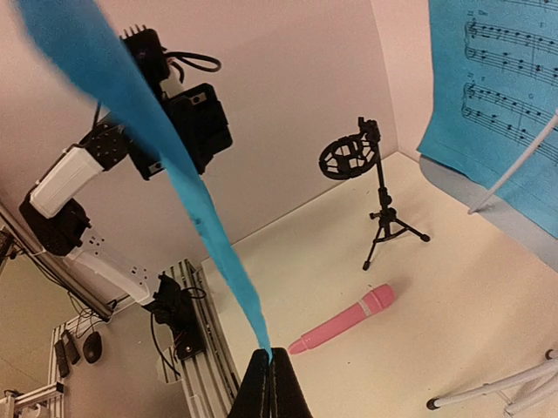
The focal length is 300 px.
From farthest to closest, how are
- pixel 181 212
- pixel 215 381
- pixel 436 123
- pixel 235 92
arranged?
1. pixel 181 212
2. pixel 235 92
3. pixel 215 381
4. pixel 436 123

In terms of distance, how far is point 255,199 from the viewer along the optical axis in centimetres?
80.6

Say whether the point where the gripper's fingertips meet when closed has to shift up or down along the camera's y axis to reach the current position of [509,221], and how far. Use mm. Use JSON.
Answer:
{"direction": "up", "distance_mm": 46}

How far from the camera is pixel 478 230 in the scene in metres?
0.591

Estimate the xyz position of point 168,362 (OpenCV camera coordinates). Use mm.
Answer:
(-243, 357, 608)

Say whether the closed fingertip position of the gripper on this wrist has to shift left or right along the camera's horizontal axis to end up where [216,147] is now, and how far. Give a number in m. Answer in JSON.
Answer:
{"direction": "left", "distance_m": 0.056}

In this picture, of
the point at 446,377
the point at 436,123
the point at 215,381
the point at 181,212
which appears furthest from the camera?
the point at 181,212

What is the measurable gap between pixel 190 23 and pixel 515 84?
1.978ft

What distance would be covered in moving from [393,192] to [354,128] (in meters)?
0.211

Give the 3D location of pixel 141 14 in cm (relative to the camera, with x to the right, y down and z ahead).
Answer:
(-26.4, -39.3, 47.5)

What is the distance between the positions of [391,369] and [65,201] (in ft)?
2.029

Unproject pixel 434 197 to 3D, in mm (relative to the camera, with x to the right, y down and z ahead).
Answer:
(427, -33, 715)

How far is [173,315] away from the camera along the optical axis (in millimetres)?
612

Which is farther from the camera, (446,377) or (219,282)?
(219,282)

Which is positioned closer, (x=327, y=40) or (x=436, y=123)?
(x=436, y=123)

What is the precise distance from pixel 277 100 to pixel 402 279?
497mm

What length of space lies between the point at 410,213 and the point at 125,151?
2.141ft

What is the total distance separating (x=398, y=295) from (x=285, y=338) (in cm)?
25.1

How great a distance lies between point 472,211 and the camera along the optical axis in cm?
14.4

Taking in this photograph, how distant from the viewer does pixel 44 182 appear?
367 millimetres

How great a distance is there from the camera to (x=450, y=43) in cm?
13.3

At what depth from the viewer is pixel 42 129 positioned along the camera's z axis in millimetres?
508

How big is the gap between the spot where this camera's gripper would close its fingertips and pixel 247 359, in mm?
547

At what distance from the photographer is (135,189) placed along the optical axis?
0.669 metres

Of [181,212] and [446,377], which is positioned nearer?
[446,377]

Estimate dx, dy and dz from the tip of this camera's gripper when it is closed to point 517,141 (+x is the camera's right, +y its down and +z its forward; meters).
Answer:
(0.129, -0.088, 0.026)

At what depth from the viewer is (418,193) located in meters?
0.745
